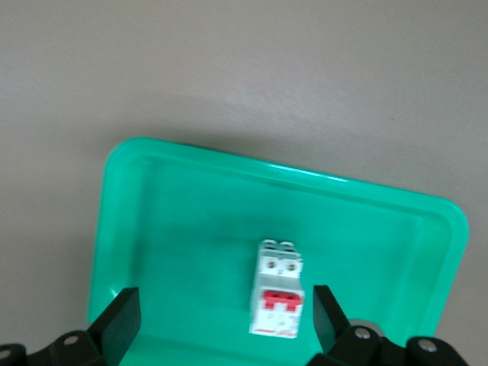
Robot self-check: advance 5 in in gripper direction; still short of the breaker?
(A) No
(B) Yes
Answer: A
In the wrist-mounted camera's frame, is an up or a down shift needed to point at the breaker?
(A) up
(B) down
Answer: B
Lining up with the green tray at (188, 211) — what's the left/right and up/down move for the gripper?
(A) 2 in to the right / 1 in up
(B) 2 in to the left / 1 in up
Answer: B
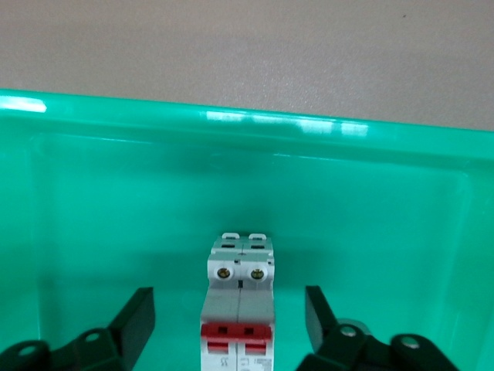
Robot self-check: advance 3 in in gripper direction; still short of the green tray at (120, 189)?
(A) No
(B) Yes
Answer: A
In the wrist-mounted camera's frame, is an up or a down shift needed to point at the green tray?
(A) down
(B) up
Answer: B
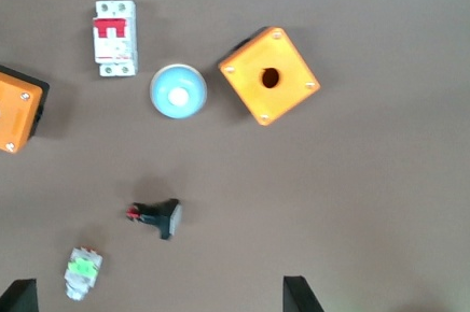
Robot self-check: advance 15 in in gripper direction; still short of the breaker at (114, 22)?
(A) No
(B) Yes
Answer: A
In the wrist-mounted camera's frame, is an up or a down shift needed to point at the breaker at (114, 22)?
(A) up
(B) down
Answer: A
